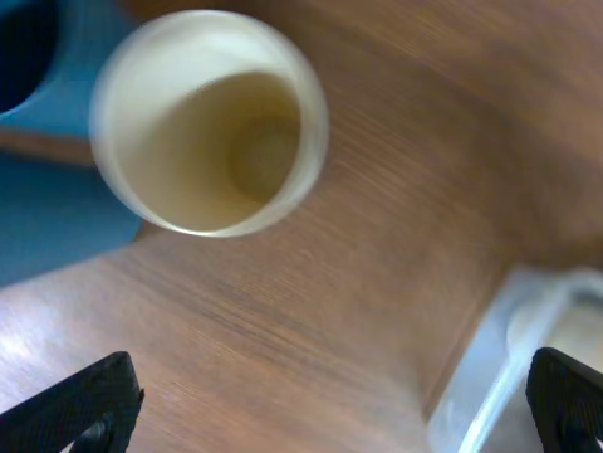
Q: Is the blue cup located at (30,215) left or right of the robot hand?
1: left
2: right
A: 1: left
Q: How far forward along the gripper's pointing direction does the blue cup located at (30,215) sit relative to the gripper's fingertips?
1: 12 centimeters
2: 25 centimeters
A: 1: 12 centimeters
